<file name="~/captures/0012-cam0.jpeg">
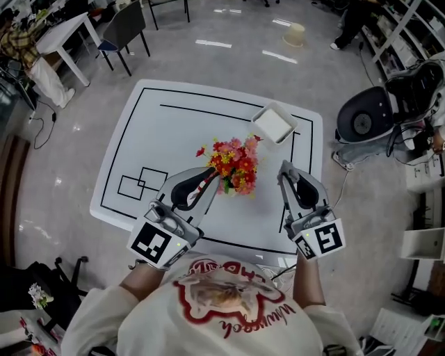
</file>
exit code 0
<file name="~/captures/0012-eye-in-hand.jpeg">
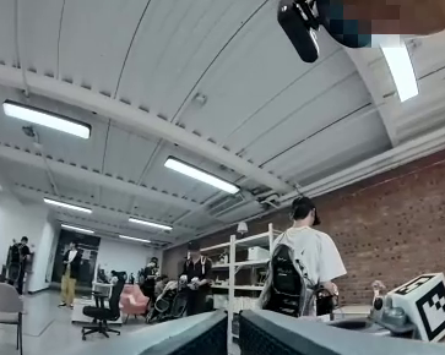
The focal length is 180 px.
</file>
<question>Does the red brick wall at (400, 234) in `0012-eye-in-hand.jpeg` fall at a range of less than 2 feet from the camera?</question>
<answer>No</answer>
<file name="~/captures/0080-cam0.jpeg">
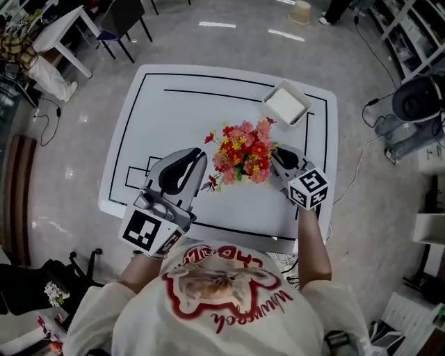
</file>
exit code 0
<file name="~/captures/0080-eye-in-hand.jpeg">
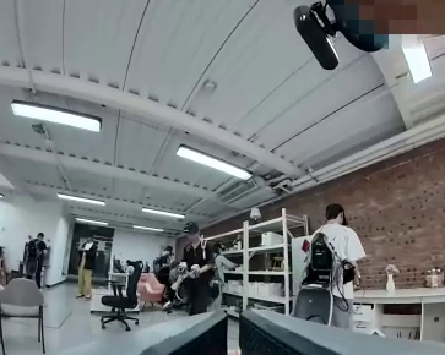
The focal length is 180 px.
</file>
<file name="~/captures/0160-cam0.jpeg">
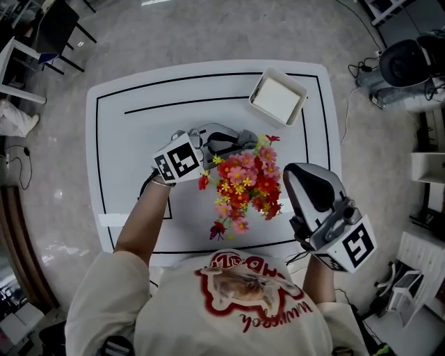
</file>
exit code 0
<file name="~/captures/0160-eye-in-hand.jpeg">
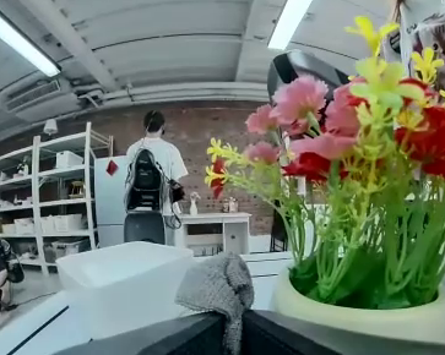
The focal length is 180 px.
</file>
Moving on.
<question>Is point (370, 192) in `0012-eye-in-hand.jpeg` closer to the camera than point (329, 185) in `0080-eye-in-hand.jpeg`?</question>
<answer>Yes</answer>
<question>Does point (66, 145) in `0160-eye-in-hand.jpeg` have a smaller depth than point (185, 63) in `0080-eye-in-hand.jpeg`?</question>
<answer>No</answer>
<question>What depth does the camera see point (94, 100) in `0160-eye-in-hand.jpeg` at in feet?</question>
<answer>8.5 feet</answer>
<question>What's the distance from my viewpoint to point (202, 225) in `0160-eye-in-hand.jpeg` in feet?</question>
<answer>8.5 feet</answer>
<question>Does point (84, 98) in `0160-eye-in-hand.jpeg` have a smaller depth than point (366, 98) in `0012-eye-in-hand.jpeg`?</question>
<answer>No</answer>
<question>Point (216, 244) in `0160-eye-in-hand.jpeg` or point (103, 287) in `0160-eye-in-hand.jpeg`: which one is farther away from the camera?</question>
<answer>Point (216, 244) in `0160-eye-in-hand.jpeg`</answer>
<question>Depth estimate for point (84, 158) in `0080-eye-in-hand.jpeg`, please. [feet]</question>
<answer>10.9 feet</answer>
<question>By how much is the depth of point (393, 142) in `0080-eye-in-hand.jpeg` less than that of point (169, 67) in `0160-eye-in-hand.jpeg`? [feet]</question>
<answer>2.5 feet</answer>
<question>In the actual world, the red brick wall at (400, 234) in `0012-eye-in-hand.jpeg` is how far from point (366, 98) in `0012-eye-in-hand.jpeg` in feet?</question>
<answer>5.8 feet</answer>
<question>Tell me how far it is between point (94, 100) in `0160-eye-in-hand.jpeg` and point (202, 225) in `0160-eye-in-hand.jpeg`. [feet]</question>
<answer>8.6 feet</answer>
